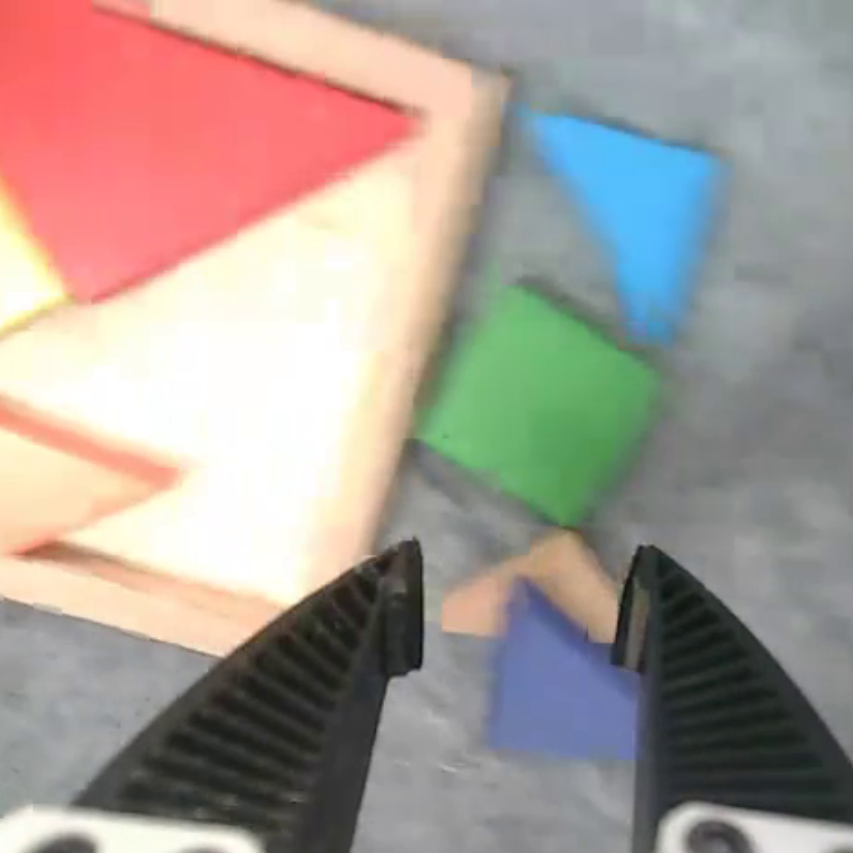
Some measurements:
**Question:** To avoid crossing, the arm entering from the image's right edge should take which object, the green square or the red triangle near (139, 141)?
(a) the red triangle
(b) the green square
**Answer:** b

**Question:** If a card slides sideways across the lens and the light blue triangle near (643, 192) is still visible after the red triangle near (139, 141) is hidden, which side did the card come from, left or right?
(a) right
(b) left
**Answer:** b

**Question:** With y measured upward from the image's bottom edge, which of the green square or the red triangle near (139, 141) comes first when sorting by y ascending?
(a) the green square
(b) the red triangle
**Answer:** a

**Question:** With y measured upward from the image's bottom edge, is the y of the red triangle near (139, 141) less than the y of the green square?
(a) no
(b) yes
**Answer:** a

